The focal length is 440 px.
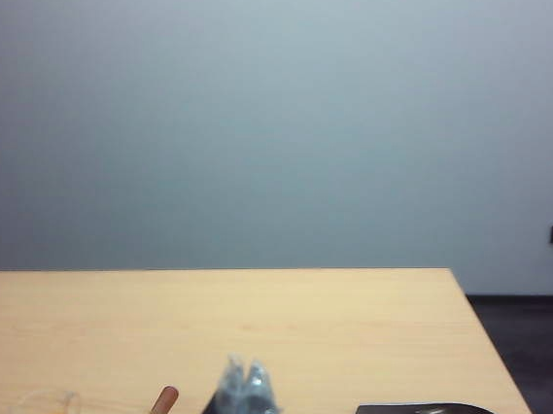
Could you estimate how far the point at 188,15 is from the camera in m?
1.66

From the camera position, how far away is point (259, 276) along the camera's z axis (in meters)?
0.83

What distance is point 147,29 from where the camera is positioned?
168.4cm

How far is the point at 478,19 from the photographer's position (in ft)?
5.32

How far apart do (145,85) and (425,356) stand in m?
1.52

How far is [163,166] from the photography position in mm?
1841

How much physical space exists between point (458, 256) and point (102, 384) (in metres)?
1.69

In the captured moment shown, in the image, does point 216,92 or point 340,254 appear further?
point 340,254

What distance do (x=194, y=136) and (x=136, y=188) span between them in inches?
13.43

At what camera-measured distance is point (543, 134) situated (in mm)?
1749

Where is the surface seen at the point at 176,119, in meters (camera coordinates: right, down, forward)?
(-0.400, -0.352, 1.776)

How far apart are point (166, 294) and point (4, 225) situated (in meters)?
1.59

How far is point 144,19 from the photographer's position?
5.498 ft

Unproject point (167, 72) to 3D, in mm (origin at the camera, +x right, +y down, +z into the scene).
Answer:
(-422, -522, 1726)

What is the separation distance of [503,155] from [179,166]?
4.355 feet

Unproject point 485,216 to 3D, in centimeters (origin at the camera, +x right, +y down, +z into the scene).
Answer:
(88.8, 3.9, 186.5)

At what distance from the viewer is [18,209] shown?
1966 millimetres

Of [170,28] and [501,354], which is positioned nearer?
[170,28]

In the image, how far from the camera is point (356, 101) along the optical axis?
1726mm

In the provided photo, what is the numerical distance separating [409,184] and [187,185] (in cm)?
92.9
